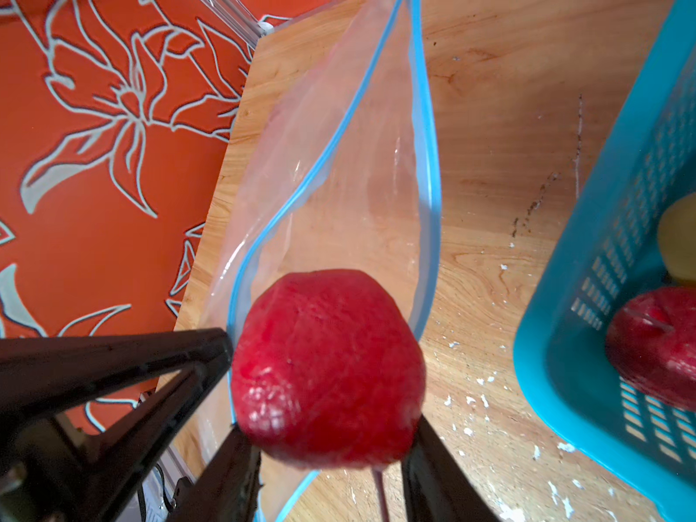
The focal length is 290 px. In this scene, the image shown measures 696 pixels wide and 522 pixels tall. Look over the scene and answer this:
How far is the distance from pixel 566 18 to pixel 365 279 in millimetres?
324

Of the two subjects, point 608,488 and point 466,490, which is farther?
point 608,488

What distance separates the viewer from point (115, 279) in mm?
506

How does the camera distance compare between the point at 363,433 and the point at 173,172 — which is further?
the point at 173,172

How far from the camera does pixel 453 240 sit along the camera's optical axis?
0.932ft

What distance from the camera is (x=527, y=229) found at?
0.825ft

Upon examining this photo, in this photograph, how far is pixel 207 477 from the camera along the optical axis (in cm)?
6.5

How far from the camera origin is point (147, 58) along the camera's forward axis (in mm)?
478

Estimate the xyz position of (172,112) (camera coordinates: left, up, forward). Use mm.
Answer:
(329, 262, 523)

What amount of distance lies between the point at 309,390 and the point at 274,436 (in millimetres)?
14

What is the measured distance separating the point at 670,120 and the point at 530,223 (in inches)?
4.25

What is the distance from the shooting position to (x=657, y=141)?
0.484 ft

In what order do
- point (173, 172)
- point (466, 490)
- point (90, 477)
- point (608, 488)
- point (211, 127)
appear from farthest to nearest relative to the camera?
point (211, 127) → point (173, 172) → point (608, 488) → point (90, 477) → point (466, 490)

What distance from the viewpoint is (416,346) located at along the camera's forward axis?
0.088 meters

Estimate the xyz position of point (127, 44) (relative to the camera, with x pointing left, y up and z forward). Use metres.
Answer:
(0.365, 0.335, 0.453)

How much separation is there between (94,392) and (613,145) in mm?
232

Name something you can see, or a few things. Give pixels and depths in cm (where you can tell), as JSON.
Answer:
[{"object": "thin blue zipper strip", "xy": [432, 180]}, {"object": "round red toy fruit", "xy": [326, 366], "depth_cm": 7.5}]

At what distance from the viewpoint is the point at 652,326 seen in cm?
16.4
